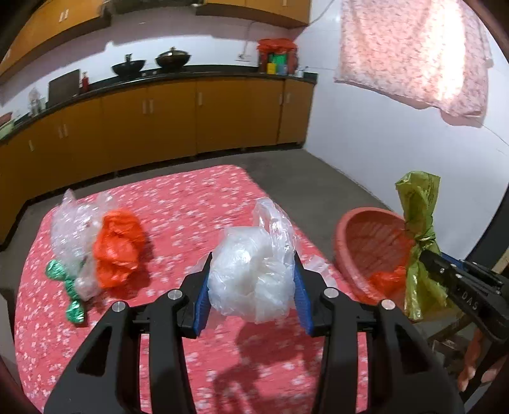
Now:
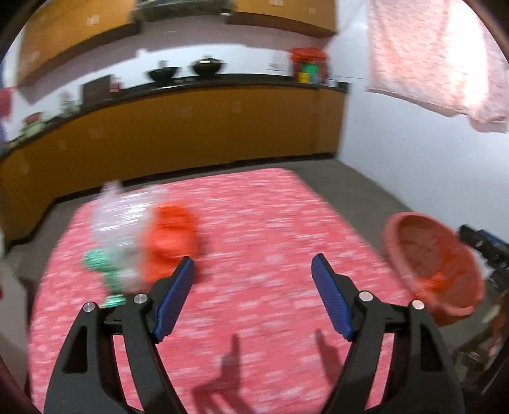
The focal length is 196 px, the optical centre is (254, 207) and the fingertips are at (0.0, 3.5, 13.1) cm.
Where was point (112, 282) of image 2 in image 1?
[70, 290]
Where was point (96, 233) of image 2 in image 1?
[55, 243]
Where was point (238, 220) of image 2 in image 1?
[185, 222]
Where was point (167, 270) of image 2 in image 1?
[118, 277]
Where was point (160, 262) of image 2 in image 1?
[110, 269]
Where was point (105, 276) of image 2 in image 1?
[64, 285]
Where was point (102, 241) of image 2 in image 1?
[61, 251]
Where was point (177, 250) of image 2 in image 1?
[124, 256]
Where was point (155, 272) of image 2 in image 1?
[106, 279]
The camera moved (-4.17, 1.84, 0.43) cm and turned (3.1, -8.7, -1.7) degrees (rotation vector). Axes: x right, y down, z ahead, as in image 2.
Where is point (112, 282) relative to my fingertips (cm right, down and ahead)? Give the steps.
In image 1: (70, 290)
Lens distortion: too large to triangulate
Depth by eye ≈ 17.4 cm
Right of the camera ≈ -16.8 cm
Down from the camera ≈ 8.9 cm
Offset = (right, down, depth) - fingertips = (-16.8, 8.9, 17.4) - (0.0, 3.5, 13.1) = (-16.8, 5.4, 4.3) cm
Between the fingers? no
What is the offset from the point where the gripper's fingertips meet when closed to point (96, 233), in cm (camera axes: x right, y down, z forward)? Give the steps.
In image 1: (55, 243)
Lens distortion: too large to triangulate
Depth by eye ≈ 19.3 cm
Right of the camera ≈ -20.6 cm
Down from the camera ≈ 3.4 cm
Offset = (right, down, depth) - fingertips = (-20.6, 3.4, 19.3) - (0.0, 3.5, 13.1) = (-20.6, -0.1, 6.2) cm
Between the fingers? no
